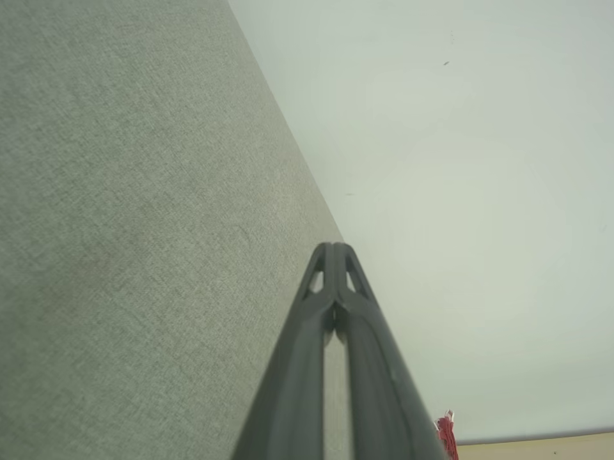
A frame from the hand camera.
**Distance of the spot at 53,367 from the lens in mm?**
It's about 121 mm away.

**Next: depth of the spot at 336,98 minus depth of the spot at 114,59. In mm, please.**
Approximately 381 mm.

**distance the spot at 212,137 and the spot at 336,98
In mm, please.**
I'd say 381 mm.

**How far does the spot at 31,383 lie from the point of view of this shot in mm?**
114 mm or so.

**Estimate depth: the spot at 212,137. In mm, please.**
The camera is 234 mm from the spot at 212,137.

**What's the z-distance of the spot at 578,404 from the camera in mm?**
Roughly 905 mm from the viewpoint.

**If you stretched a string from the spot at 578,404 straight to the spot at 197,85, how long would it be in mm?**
I'd say 1316 mm.

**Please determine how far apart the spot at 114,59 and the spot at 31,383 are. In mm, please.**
They're about 165 mm apart.

